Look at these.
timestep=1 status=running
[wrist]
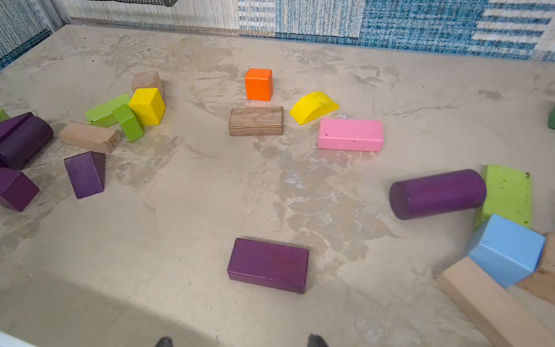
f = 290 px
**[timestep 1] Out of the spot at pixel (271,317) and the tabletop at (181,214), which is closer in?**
spot at pixel (271,317)

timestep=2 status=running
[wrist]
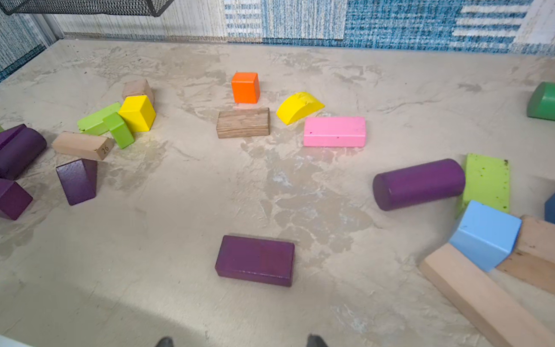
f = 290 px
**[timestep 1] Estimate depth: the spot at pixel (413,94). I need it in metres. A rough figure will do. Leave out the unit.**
0.36

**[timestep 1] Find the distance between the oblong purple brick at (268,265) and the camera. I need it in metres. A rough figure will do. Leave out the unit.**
0.22

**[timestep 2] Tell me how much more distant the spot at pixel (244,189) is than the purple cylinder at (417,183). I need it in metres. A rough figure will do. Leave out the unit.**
0.04

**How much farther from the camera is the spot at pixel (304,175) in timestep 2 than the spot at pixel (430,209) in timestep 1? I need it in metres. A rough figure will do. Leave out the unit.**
0.05

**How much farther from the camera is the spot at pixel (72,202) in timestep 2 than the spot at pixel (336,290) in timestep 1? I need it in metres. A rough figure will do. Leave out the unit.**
0.06

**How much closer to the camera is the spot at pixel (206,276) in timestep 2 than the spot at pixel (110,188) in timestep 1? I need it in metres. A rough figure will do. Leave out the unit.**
0.06

